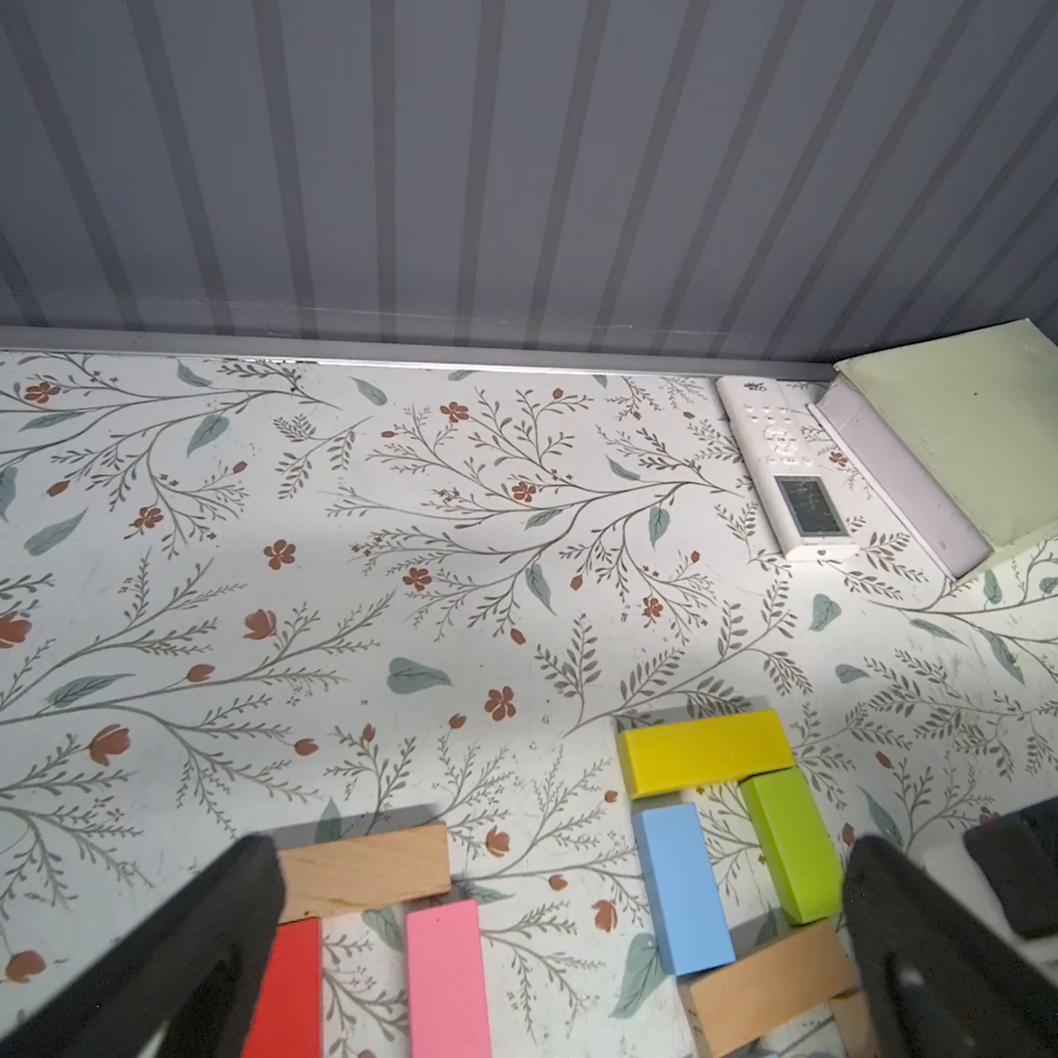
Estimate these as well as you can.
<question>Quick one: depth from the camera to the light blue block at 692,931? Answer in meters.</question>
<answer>About 0.25m.</answer>
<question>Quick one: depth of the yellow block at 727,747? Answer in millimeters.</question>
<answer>About 305mm from the camera.</answer>
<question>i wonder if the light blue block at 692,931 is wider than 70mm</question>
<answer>Nope.</answer>
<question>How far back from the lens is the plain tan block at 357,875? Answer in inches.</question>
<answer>Depth: 9in.</answer>
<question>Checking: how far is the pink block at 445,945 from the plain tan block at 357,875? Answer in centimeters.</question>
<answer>My estimate is 4cm.</answer>
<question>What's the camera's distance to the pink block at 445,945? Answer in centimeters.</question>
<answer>I'd estimate 23cm.</answer>
